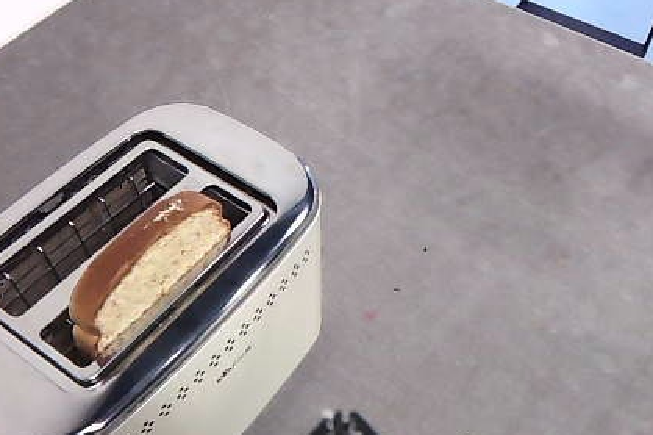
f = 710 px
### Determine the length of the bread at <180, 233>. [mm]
106 mm

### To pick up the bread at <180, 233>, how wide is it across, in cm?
4.6 cm

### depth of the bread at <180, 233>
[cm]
38.8 cm

